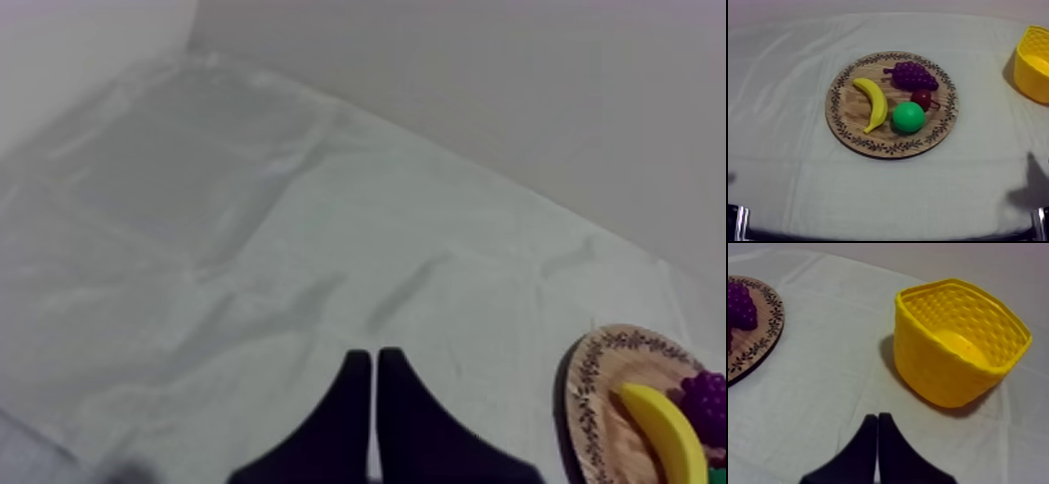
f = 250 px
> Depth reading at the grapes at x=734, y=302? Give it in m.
0.320
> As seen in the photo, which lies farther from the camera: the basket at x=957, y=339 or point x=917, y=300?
basket at x=957, y=339
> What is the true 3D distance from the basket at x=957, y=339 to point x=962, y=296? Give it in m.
0.084
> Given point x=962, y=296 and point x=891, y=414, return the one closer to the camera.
point x=891, y=414
